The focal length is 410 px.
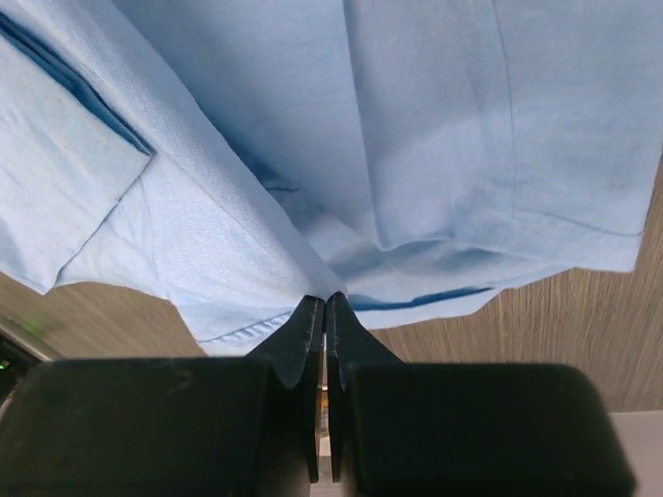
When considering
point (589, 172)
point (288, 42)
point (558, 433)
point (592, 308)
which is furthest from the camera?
point (592, 308)

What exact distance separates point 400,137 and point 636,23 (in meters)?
0.096

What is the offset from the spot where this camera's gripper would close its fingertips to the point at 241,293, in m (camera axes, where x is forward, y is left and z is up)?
(0.051, 0.042, -0.004)

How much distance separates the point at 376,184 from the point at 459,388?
0.174m

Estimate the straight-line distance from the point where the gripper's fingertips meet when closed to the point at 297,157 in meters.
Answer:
0.078

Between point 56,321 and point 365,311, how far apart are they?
26.5cm

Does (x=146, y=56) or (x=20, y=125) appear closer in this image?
(x=146, y=56)

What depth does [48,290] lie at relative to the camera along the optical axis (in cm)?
27.5

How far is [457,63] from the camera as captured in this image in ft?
0.541

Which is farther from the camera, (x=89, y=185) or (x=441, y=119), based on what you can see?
(x=89, y=185)

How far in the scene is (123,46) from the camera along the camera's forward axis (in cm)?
16.0

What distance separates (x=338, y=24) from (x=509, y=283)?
15.6 centimetres

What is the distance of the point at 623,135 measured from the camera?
0.175 m

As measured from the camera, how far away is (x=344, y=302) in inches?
4.91

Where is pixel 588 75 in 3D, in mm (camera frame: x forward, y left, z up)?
(164, -105, 71)

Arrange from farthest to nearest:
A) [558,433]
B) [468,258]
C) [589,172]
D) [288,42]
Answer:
[468,258], [589,172], [288,42], [558,433]

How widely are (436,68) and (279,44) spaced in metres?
0.065

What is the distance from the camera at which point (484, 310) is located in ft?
0.914

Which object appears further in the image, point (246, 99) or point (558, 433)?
point (246, 99)

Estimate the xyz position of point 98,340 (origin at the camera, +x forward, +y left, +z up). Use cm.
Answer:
(34.9, 20.3, -8.0)

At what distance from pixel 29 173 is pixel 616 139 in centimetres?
28.8

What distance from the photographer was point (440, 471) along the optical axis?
2.9cm

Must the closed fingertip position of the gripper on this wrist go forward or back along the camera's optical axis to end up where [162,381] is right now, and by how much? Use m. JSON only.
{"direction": "back", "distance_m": 0.116}

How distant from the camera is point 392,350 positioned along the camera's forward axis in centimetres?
32.4

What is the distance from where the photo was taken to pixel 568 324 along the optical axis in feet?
0.935

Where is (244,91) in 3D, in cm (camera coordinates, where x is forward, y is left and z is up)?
(17.6, 3.8, 6.8)

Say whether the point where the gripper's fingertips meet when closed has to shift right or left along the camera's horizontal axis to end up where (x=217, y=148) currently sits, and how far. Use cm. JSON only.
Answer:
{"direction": "left", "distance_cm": 4.6}
